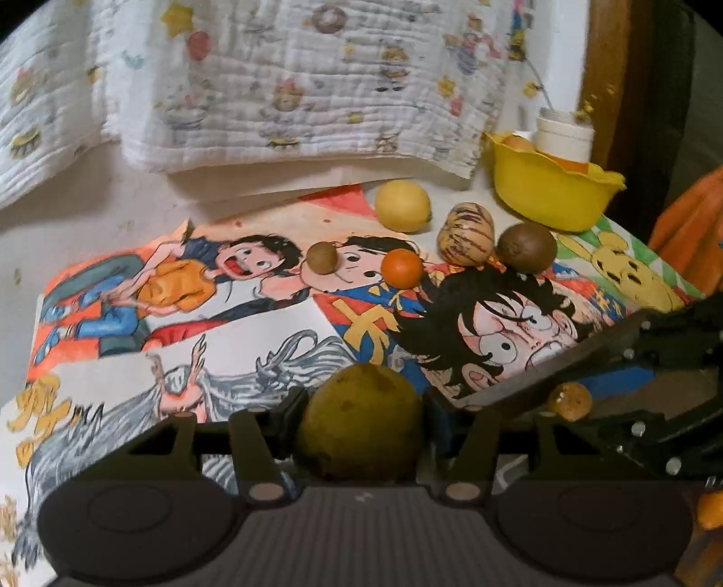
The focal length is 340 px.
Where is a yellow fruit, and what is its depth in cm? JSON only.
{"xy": [401, 206], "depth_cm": 32.1}
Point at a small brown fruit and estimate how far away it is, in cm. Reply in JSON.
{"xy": [322, 257], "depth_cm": 26.7}
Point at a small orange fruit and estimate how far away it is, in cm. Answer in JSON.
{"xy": [401, 268], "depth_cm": 25.6}
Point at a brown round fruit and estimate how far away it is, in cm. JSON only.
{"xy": [526, 247], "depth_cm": 28.1}
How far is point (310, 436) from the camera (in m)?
0.11
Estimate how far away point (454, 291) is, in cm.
26.9
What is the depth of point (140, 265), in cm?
26.0
